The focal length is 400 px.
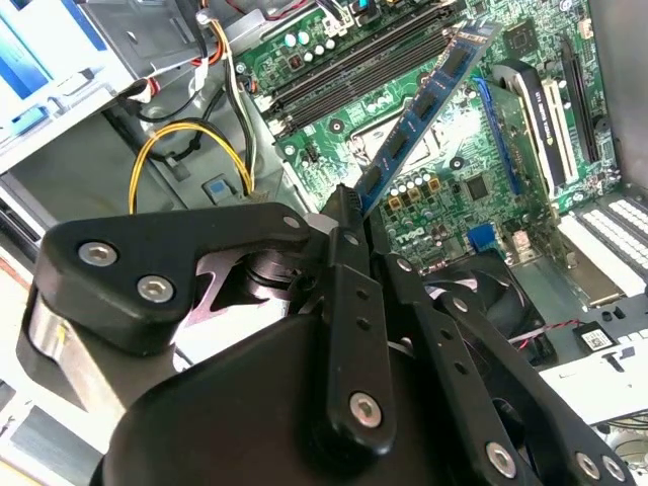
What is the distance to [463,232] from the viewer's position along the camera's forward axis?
0.369m

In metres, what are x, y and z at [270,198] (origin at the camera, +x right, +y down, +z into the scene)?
(-0.039, -0.030, 0.300)

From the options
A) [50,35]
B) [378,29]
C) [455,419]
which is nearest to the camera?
[455,419]

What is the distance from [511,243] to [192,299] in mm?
332

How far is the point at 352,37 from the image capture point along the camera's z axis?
0.936ft

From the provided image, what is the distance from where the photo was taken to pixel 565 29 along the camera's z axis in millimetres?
282

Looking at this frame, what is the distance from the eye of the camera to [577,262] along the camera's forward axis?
30.5cm

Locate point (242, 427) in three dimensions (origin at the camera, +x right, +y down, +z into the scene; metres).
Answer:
(-0.012, 0.029, 0.061)

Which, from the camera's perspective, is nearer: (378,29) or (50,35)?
(50,35)

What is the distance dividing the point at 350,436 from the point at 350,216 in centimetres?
9.2

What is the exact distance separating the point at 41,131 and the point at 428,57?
24.9 centimetres

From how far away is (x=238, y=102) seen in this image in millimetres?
309

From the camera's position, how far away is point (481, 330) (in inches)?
4.48

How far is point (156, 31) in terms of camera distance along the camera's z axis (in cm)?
20.4

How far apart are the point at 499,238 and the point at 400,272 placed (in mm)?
274

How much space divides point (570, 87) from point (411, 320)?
289 mm

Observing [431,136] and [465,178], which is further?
[465,178]

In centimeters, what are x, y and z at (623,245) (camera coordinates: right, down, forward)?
(22.7, 0.4, 29.9)

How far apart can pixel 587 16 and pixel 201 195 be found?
0.329 m

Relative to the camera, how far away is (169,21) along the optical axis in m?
0.225

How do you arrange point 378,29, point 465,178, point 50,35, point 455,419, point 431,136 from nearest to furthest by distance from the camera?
point 455,419, point 50,35, point 378,29, point 431,136, point 465,178

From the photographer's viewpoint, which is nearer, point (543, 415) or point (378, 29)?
point (543, 415)

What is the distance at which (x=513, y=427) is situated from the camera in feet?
0.310
